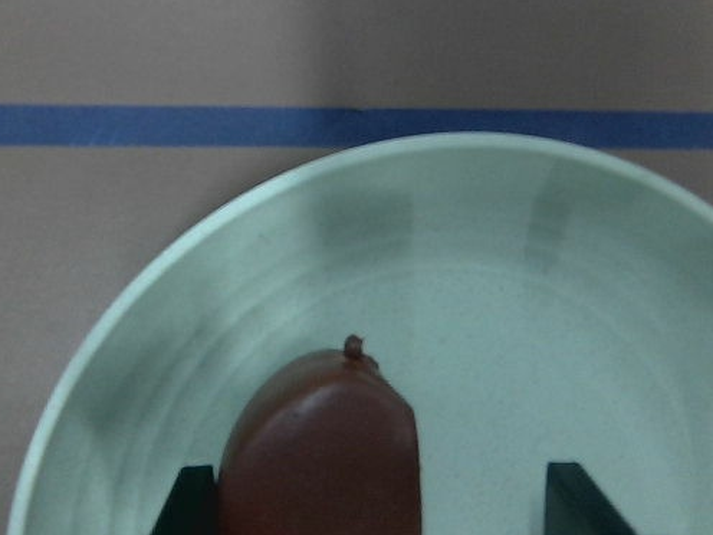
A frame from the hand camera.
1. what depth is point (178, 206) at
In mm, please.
159 mm.
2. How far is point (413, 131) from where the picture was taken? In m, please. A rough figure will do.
0.17 m.
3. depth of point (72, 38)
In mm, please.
153 mm.
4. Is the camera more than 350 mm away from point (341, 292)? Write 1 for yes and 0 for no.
0
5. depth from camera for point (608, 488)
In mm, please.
176 mm.
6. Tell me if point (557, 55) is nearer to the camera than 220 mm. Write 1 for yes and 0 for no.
1
